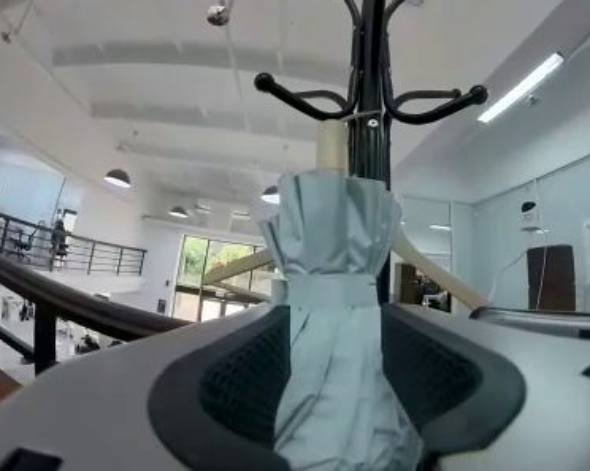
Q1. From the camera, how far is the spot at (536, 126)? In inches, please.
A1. 63.9 inches

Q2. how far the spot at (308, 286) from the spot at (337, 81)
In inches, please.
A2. 135.5 inches

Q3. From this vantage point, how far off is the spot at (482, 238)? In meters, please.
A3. 2.946 meters

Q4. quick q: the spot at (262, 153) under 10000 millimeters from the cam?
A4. yes

